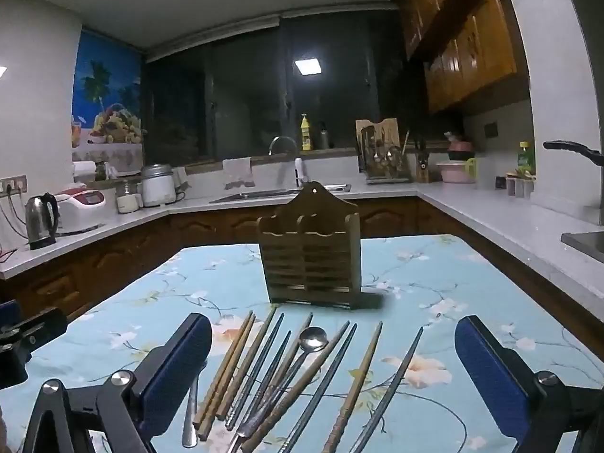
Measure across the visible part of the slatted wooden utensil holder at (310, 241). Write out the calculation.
Actual size: about 19.3 cm
Edges: (308, 182), (310, 302)
Size in the image = sqrt((310 - 308)^2 + (302 - 182)^2) = 120 px
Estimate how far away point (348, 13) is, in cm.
187.1
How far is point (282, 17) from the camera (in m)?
1.894
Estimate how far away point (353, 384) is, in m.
0.266
